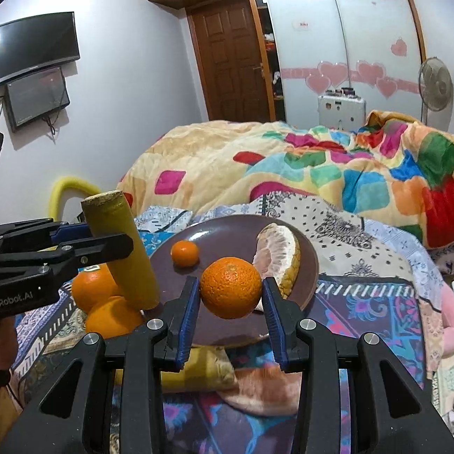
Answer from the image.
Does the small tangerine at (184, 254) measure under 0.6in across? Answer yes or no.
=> No.
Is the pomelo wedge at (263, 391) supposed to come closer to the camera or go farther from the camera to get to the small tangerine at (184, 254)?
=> Farther.
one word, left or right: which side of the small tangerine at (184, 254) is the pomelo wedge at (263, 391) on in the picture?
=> Right.
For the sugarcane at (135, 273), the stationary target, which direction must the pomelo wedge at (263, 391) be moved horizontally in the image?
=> Left.
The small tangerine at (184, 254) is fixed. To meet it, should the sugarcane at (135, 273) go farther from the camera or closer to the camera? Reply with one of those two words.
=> Farther.
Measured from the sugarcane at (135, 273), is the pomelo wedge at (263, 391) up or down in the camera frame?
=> Down.
